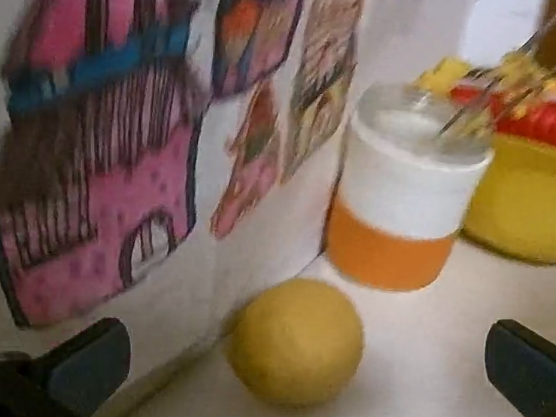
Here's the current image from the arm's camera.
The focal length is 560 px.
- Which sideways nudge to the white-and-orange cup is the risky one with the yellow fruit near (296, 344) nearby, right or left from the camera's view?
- left
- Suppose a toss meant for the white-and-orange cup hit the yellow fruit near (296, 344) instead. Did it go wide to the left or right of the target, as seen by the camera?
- left
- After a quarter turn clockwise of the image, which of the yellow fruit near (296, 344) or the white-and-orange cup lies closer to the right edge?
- the white-and-orange cup
